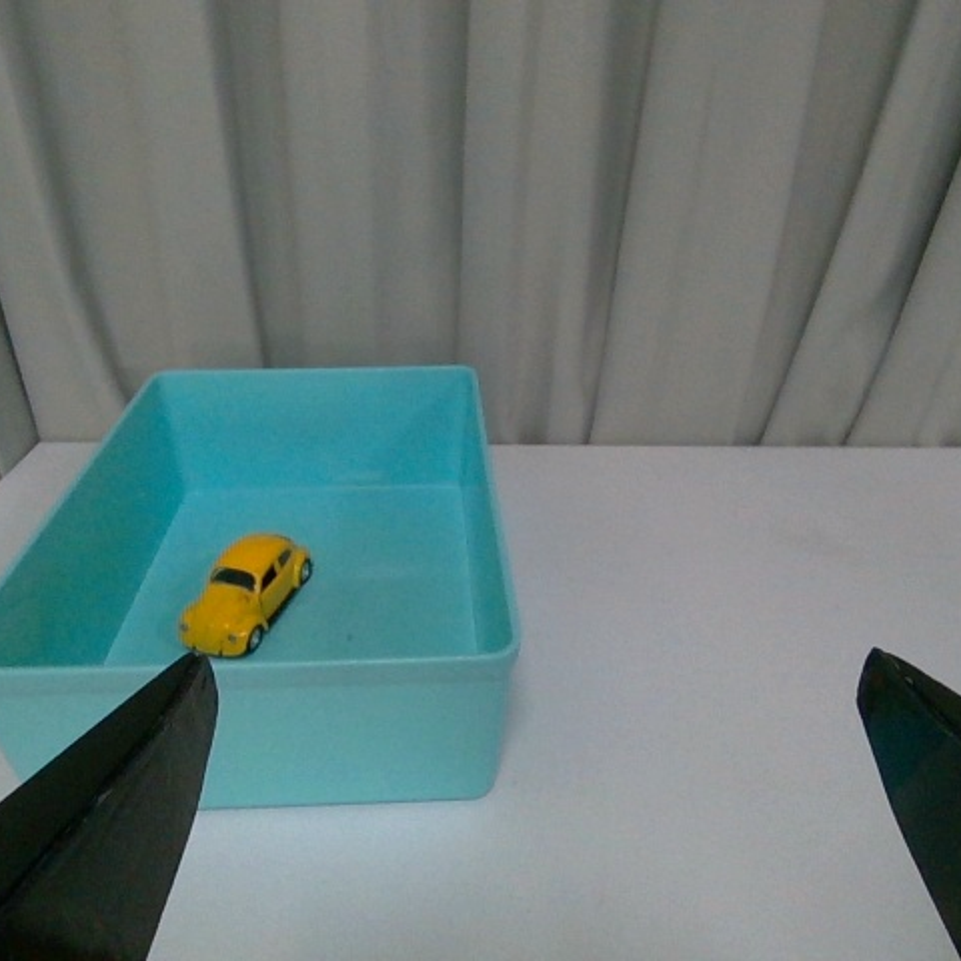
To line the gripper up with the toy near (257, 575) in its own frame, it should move 12.3 centimetres to the left and 20.6 centimetres down.
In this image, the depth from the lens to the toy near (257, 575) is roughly 46.6 centimetres.
